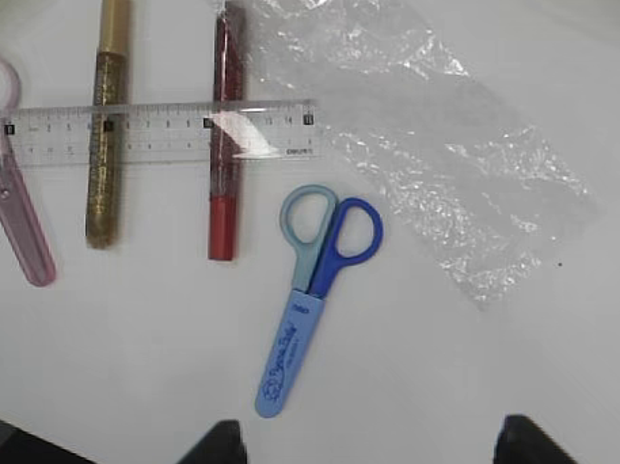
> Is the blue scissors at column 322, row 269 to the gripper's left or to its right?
left
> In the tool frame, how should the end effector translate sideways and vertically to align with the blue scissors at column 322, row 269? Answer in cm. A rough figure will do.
2 centimeters to the left / 5 centimeters down
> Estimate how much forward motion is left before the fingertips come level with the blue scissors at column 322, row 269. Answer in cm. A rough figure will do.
roughly 22 centimeters
